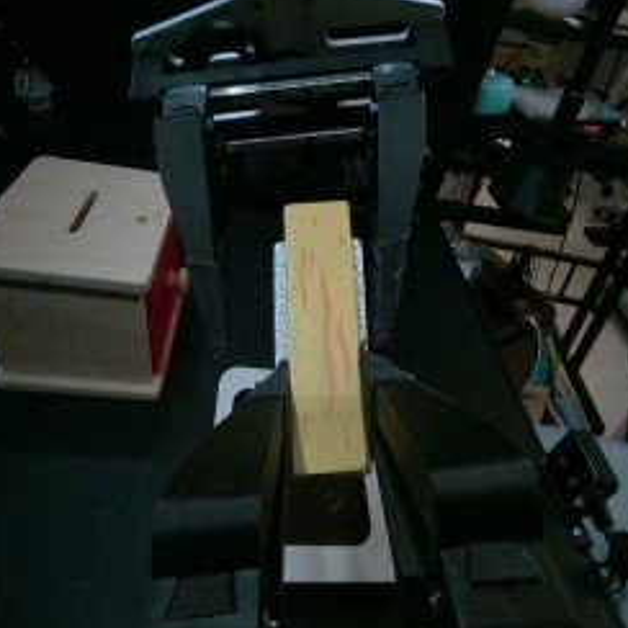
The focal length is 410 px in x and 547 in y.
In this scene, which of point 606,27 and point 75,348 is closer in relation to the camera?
point 75,348

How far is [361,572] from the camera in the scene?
277mm

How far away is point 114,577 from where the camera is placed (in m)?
0.28

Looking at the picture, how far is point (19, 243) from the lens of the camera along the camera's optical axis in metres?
0.32

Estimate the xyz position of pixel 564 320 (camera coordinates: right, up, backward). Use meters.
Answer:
(1.027, -0.020, -1.628)

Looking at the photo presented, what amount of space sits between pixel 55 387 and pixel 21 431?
1.43 inches

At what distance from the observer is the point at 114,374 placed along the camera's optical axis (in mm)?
363

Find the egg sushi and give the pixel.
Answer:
(323, 341)

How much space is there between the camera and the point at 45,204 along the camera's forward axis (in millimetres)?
352

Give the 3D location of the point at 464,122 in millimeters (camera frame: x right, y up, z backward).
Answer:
(309, 295, -819)

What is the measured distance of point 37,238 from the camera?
325 millimetres

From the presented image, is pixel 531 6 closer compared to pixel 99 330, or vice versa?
pixel 99 330

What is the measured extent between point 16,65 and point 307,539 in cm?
75.0

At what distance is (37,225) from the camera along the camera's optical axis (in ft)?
1.10

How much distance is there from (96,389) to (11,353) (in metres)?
0.07

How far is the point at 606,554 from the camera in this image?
34.3 centimetres

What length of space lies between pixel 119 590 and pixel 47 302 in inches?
6.92

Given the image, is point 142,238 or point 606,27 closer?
point 142,238
